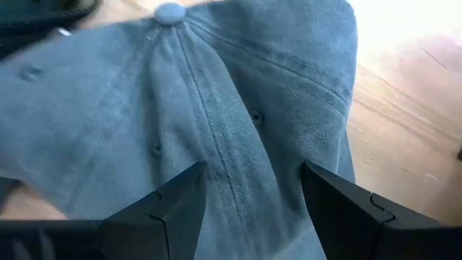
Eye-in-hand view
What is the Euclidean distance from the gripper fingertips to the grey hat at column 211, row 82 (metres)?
0.048 metres
